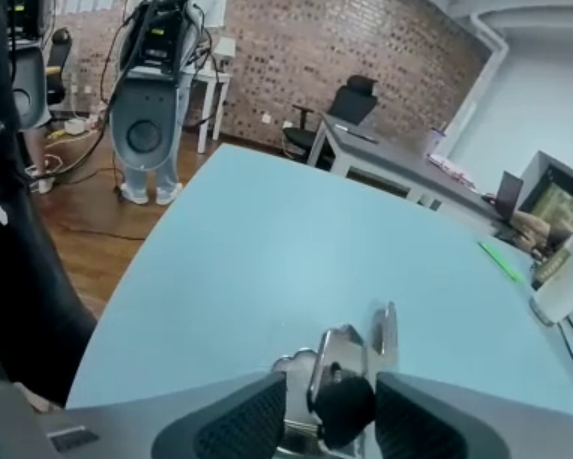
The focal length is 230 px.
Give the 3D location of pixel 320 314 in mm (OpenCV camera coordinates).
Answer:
(29, 76, 193)

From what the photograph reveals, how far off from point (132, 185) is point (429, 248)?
1829 millimetres

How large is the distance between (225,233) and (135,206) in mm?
1677

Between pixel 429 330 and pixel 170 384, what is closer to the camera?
pixel 170 384

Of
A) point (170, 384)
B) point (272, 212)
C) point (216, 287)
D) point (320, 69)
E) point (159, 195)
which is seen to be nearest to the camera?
point (170, 384)

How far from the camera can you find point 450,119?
222.7cm

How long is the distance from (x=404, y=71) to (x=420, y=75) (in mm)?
199

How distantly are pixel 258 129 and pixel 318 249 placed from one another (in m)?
2.916

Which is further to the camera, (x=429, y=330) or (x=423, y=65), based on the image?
(x=423, y=65)

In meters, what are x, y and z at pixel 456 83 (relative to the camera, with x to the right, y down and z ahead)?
(1.876, -1.796, 1.992)

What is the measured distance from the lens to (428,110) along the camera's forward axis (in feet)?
7.394

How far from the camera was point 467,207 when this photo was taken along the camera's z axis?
2.847 feet

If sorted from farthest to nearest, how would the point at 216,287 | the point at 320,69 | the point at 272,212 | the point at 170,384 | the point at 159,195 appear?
the point at 320,69 > the point at 159,195 > the point at 272,212 > the point at 216,287 > the point at 170,384

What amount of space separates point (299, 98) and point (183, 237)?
2.807 metres

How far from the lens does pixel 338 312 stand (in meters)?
0.198

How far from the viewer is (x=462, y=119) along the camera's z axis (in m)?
2.025

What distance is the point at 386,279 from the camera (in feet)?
0.819

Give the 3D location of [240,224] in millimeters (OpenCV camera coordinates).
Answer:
(-54, -7, 273)

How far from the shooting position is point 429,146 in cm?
131.0

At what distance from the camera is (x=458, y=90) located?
202.9cm

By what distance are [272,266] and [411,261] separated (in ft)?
0.673

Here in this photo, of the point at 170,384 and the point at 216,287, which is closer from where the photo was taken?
the point at 170,384

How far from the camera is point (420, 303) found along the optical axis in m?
0.228
